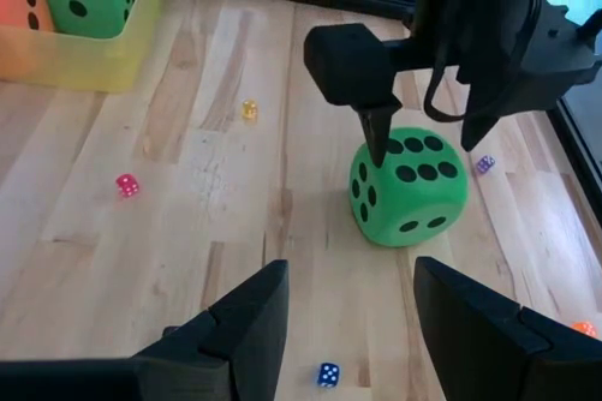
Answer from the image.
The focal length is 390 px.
In the left-right direction, how far is the small pink-red die at pixel (127, 185) from the fingers?
Answer: Left: 0.177 metres
Operator check: the green die at pixel (409, 193) left or right of TCP?
Answer: Right
How far should I advance the hand so its fingertips are level with the small pink-red die at pixel (127, 185)?
Answer: 0.225 metres
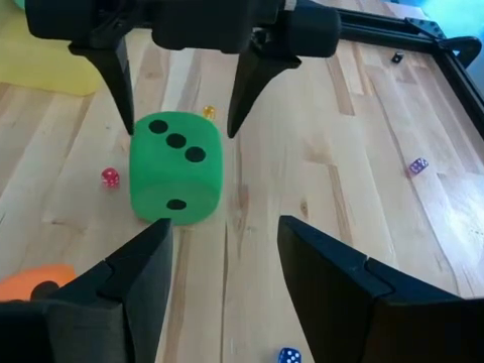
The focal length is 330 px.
In the left-right direction, how far is the green die at pixel (176, 149) from the fingers?
Answer: Left: 0.030 metres
How far should I advance the hand so its fingertips are level with the green die at pixel (176, 149)?
Answer: 0.162 metres
